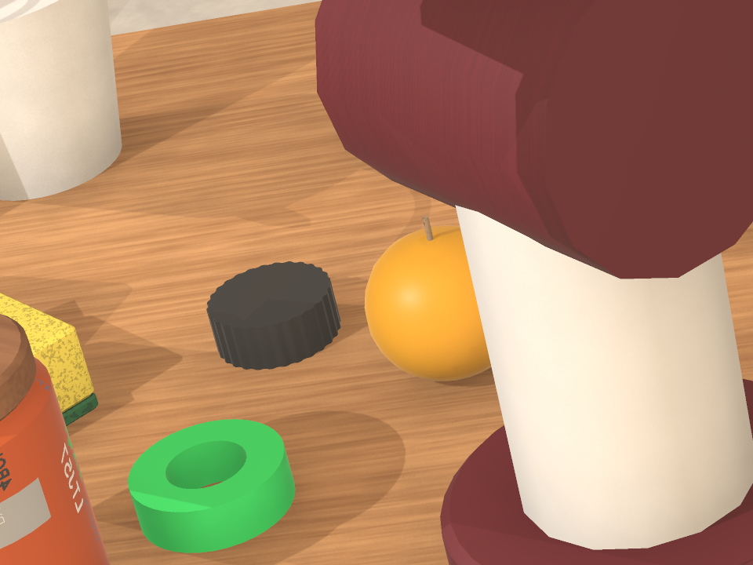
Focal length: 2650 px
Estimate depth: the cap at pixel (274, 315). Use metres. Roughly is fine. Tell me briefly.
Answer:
Its depth is about 1.1 meters.
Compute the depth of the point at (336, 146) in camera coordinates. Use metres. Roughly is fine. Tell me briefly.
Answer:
It's 1.3 meters away.
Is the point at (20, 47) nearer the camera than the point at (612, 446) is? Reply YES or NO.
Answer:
NO
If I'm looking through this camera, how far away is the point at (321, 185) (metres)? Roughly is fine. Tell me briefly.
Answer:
That's 1.2 meters.
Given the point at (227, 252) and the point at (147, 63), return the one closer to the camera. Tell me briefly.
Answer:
The point at (227, 252) sits closer.
